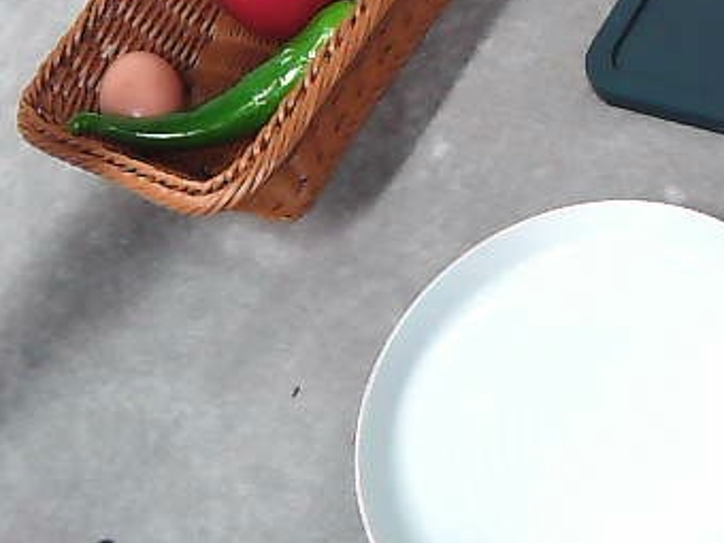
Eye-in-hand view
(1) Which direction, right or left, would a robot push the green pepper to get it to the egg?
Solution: left
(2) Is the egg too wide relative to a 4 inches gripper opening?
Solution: No
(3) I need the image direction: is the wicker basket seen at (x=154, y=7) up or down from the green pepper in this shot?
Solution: up
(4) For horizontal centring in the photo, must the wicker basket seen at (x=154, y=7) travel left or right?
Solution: right
